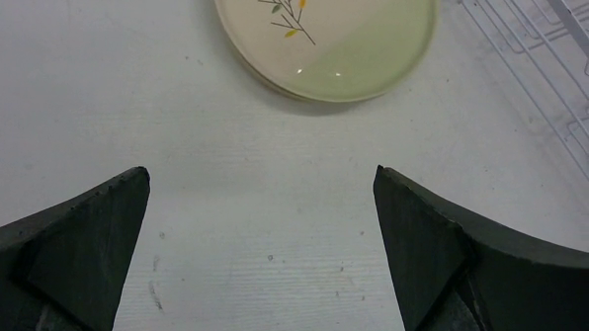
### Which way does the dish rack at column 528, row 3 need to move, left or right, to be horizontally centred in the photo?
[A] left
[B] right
A

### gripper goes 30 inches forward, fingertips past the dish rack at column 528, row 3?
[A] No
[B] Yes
B

